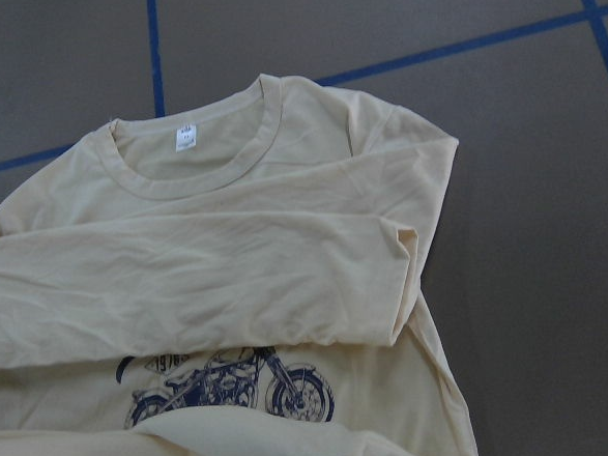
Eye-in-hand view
Checking: how far is the spot at (264, 292) from my camera right now, in m? Leave out the unit.
0.353
How far is the spot at (238, 313) from me, looking through this camera, in m? Leave out the unit.
0.351
how far apart the spot at (100, 298) and the spot at (238, 313)
Answer in m. Leave out the unit.
0.115
I want to know how far the spot at (125, 312) is from the spot at (481, 455). Answer in m. Leave out the unit.
0.278
The spot at (558, 249) to the spot at (264, 292), how far, in m? Leave out the unit.
0.220
Less than 0.56 m between the lens and the spot at (558, 249)?
yes
How far back from the lens is the spot at (481, 455), in m? Leave out the unit.
0.328
Depth reading at the spot at (321, 292), in m? Leave out the unit.
0.344
